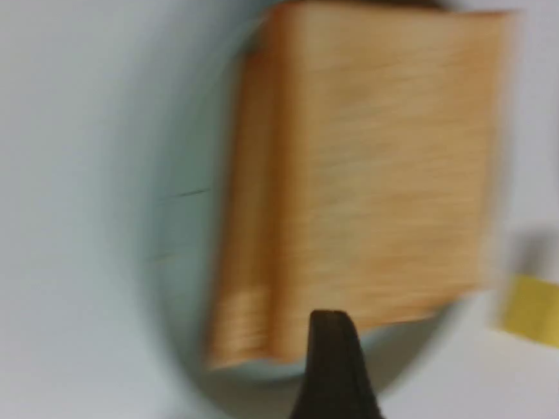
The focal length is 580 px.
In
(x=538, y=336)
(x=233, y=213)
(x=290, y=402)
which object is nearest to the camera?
(x=233, y=213)

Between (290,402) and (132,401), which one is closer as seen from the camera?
(132,401)

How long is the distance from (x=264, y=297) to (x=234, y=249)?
2.1 centimetres

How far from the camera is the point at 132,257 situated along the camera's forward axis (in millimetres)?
212

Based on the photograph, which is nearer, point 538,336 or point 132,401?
point 132,401

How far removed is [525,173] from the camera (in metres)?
0.35

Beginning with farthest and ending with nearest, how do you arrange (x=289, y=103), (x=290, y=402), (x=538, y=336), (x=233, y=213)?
(x=538, y=336), (x=290, y=402), (x=233, y=213), (x=289, y=103)

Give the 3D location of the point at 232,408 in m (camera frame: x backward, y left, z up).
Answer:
(-0.234, 0.019, -0.080)

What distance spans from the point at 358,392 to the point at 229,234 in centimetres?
13.1

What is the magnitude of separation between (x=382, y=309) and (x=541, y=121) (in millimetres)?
183

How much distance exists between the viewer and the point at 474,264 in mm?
261

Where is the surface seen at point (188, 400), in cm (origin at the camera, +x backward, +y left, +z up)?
(-23.8, 3.8, -7.9)

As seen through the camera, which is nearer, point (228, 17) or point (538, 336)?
point (228, 17)

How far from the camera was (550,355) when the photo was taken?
40.4 cm

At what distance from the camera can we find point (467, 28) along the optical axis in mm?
231

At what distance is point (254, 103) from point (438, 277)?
108 mm

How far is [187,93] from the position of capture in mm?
209

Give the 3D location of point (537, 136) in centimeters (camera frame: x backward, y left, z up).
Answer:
(-34.6, -14.7, 4.2)

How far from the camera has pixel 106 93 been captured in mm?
195

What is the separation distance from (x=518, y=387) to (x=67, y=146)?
0.33 metres

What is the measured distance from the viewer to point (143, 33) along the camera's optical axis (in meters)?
0.20

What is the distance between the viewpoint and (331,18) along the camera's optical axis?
7.46 inches

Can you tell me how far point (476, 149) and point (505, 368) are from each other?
188 millimetres
